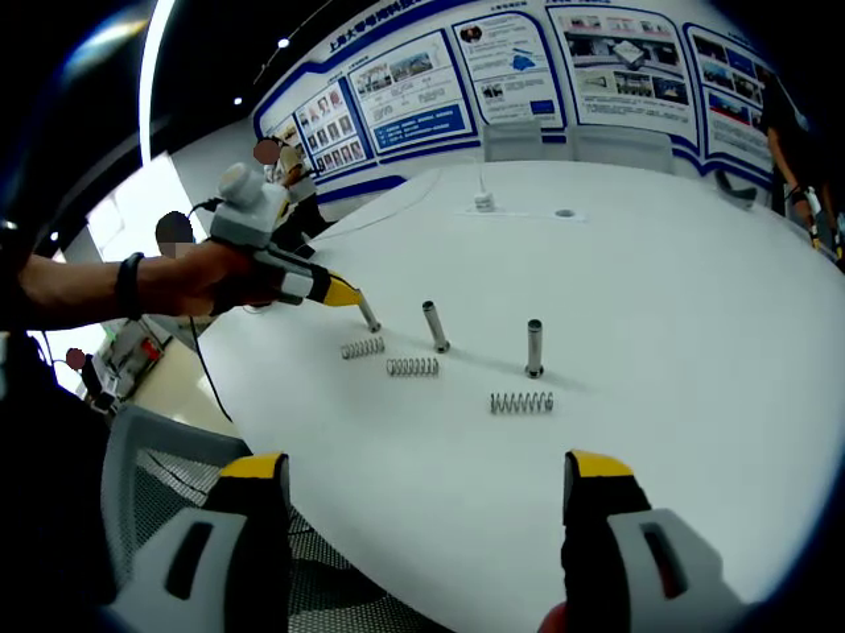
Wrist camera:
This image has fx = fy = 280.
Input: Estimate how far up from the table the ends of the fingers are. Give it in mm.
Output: ~80 millimeters
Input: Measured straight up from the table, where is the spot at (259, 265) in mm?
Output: ~150 millimeters
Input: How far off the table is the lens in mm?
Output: ~205 millimeters
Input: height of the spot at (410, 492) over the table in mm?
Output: ~0 millimeters
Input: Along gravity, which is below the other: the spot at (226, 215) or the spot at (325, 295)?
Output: The spot at (325, 295)
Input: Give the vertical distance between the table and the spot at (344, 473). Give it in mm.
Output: ~0 millimeters
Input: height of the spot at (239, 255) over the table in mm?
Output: ~168 millimeters
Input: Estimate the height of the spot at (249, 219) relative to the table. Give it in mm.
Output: ~192 millimeters
